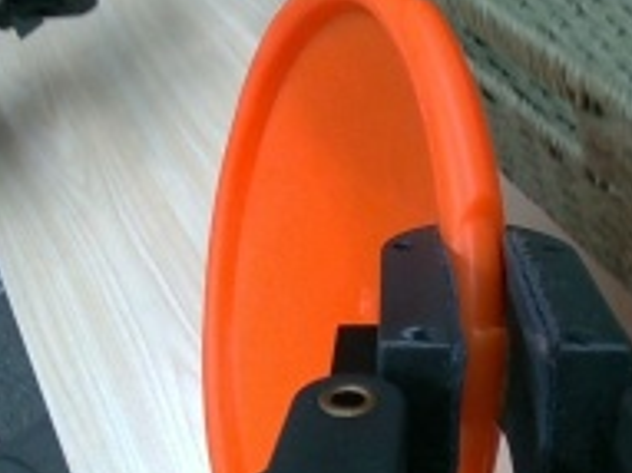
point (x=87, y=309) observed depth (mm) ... 404
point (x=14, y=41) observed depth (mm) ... 567
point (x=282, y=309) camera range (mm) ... 242
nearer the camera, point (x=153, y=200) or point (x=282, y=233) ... point (x=282, y=233)
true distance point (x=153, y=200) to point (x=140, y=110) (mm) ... 74
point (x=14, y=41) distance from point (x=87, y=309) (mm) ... 268
